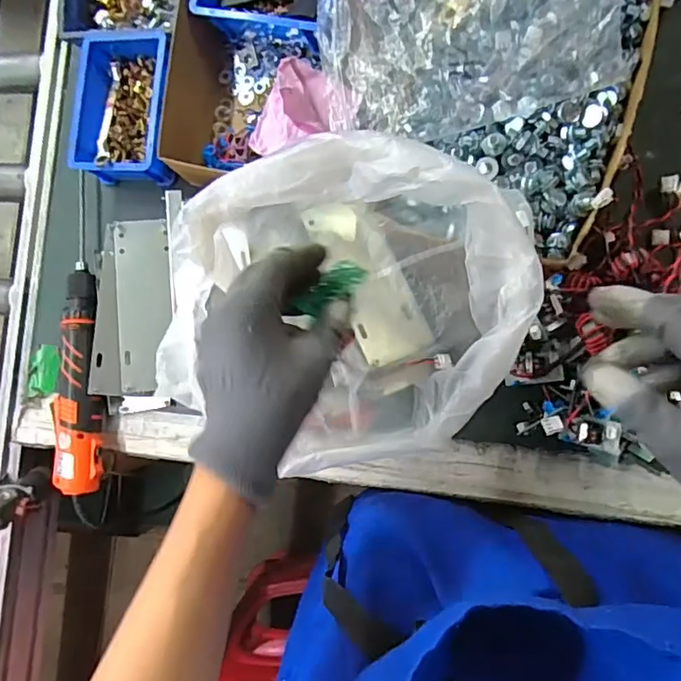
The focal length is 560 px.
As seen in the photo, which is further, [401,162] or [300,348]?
[401,162]

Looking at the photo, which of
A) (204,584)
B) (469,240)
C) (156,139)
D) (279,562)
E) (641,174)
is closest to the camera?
(204,584)

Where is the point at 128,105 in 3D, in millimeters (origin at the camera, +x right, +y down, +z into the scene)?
(-231, -256, 606)

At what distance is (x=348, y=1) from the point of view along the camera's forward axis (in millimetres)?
486

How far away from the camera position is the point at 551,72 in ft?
1.515

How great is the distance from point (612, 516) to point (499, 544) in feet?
0.499

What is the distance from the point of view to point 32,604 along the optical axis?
685 mm

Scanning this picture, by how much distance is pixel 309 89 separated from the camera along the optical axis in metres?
0.508

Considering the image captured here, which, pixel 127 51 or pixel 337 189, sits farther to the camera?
pixel 127 51

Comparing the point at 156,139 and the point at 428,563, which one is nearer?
the point at 428,563

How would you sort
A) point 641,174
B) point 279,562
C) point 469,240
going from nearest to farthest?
1. point 469,240
2. point 641,174
3. point 279,562

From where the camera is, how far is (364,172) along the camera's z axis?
0.395 meters

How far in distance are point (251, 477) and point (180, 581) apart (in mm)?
64

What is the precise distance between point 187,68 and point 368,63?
0.205m

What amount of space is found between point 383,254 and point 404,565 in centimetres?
26.3

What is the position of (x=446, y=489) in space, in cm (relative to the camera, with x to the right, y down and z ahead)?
(9.9, 13.9, 52.0)

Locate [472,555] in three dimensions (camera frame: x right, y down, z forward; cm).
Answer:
(9.5, 15.4, 39.9)

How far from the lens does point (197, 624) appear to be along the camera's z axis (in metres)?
0.300

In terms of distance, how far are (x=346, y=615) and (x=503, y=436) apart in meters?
0.216

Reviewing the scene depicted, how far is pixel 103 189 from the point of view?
24.57 inches

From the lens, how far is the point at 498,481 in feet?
1.683

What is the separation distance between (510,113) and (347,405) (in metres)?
0.291

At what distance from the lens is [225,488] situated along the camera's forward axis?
0.297 meters
